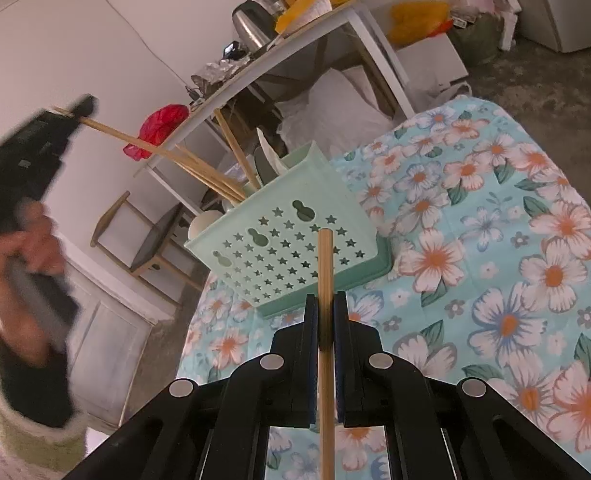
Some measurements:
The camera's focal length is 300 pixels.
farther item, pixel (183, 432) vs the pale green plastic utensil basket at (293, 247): the pale green plastic utensil basket at (293, 247)
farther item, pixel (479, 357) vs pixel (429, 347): pixel (429, 347)
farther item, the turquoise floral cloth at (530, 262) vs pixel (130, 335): pixel (130, 335)
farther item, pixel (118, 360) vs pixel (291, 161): pixel (118, 360)
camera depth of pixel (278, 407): 6.6 centimeters
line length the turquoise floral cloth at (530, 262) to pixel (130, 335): 204.7 centimeters
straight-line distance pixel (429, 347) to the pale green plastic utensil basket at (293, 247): 15.7 centimeters
